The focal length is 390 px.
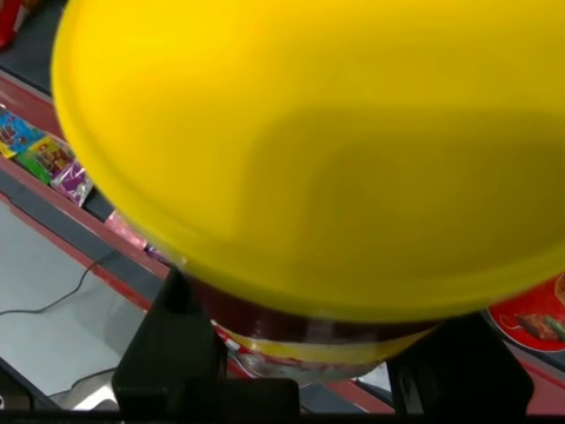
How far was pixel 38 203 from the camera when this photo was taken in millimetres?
1257

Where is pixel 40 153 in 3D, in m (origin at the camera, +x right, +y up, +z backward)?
(-0.544, 0.131, -0.852)

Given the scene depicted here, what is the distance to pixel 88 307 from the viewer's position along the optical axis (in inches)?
46.59

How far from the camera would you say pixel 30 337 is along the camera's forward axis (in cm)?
116.1

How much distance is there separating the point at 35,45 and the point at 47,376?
3.398 ft

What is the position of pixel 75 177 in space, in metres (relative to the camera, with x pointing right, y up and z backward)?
(-0.446, 0.075, -0.821)

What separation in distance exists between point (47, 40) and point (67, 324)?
38.93 inches

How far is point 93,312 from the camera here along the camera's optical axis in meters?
1.177

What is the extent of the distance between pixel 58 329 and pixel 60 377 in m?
0.142

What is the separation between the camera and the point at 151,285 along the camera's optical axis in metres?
1.114

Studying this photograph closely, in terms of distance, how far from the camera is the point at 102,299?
1.190m

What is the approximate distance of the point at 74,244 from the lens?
3.881 ft

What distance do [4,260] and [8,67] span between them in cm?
110.0

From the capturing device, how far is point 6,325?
1.181 meters

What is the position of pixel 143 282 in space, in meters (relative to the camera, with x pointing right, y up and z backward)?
(-0.408, -0.205, -1.119)

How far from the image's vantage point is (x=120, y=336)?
3.757 ft
